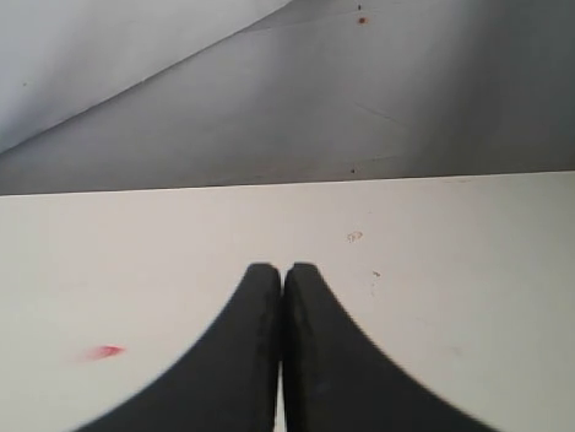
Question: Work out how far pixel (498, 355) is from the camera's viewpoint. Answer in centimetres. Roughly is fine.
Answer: It's 43 cm away.

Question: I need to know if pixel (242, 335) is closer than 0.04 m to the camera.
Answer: no

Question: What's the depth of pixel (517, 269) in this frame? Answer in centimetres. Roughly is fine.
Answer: It's 53 cm away.

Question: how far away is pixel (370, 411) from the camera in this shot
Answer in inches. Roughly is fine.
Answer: Estimated at 3 in.

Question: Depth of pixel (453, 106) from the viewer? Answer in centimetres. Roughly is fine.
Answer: Roughly 94 cm from the viewpoint.

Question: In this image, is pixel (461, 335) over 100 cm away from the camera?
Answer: no

